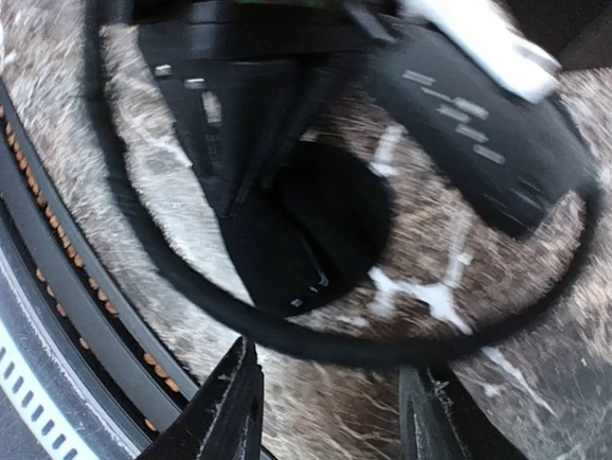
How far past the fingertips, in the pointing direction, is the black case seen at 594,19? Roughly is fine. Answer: 10 centimeters
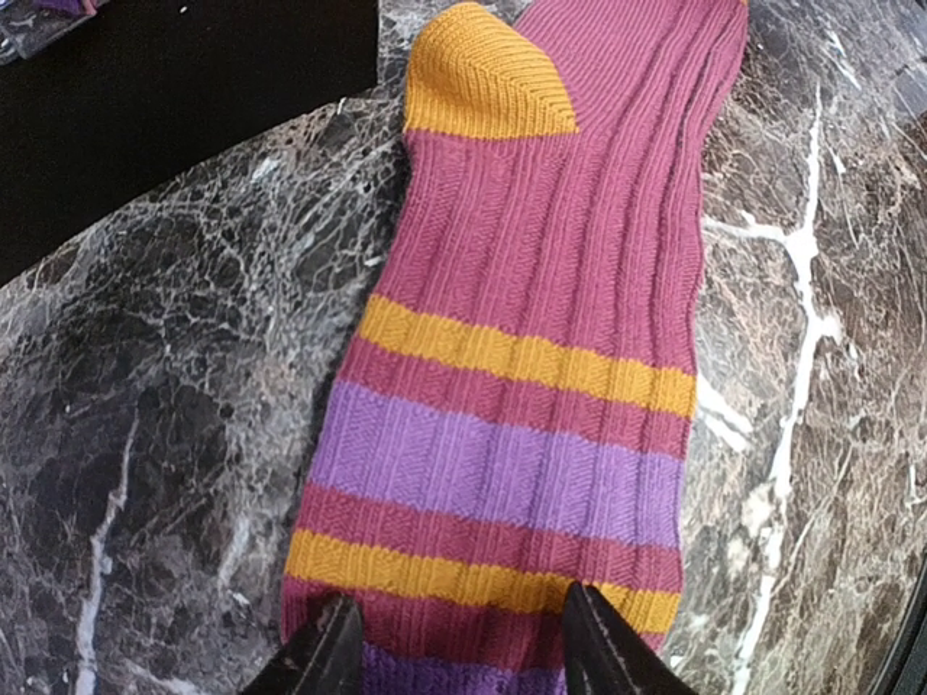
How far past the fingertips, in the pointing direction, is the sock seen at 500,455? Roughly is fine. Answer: 2 centimeters
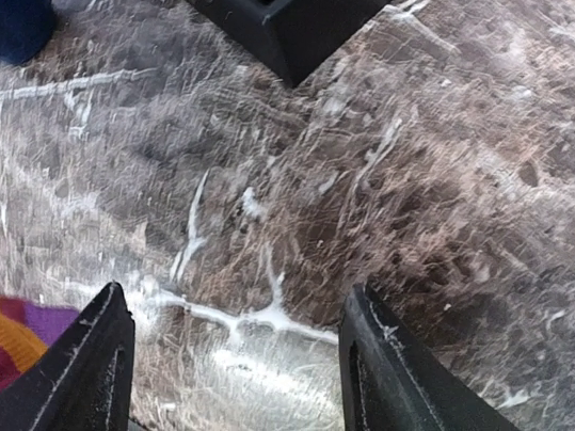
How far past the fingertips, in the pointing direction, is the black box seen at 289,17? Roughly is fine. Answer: 14 centimeters
